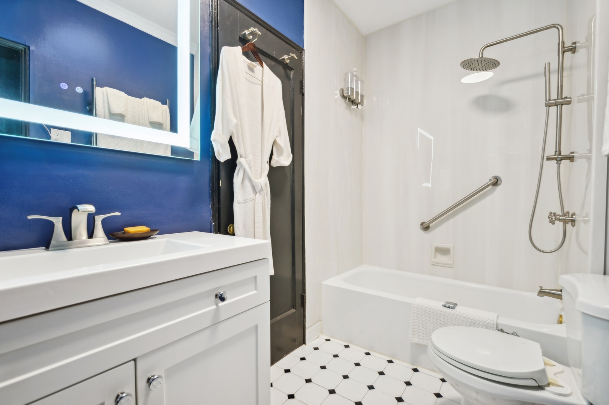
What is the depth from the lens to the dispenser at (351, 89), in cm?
228.8
